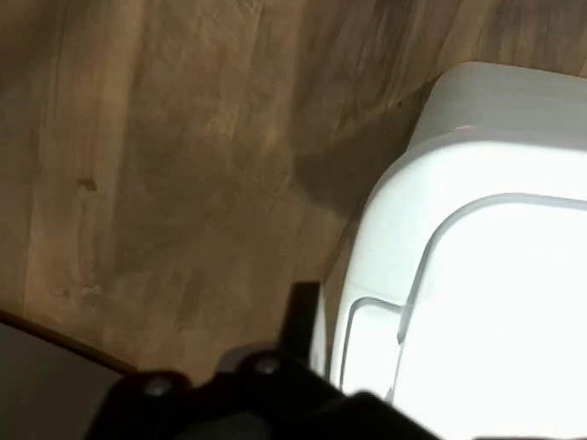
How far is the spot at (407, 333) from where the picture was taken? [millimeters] 381 mm.
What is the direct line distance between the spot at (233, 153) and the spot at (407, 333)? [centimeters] 68 cm.
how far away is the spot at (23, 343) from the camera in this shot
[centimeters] 118 cm.
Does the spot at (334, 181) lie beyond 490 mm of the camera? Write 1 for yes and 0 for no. 1
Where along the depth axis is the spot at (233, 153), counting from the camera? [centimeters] 101 cm.
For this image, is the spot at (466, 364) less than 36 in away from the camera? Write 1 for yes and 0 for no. 1
